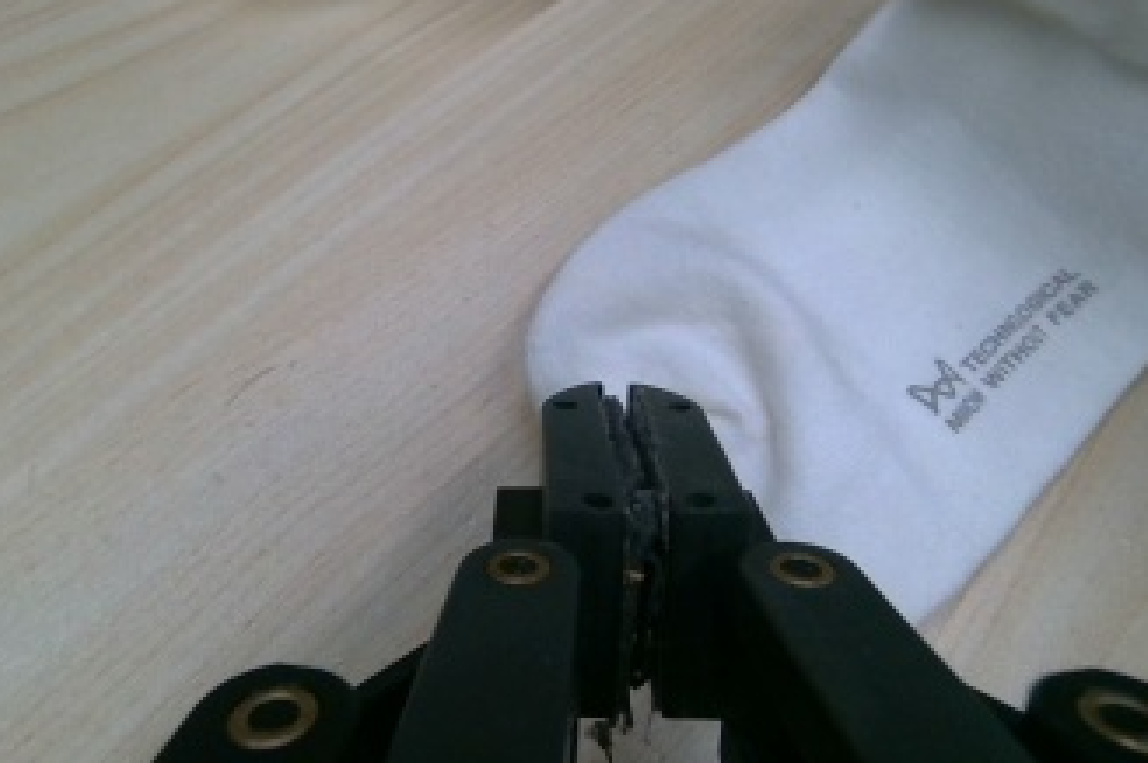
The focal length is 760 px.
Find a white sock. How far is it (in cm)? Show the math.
Position in the image: (904, 281)
Edges: (809, 95), (1121, 391)
Span in pixels = sqrt((1121 - 809)**2 + (391 - 95)**2) = 430 px
Actual span ~ 8.0 cm
Distance = focal length * actual span / span in pixels = 760 * 8.0 / 430 = 14.1 cm
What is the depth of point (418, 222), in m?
0.14
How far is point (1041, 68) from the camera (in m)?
0.16
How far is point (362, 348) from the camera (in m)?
0.12
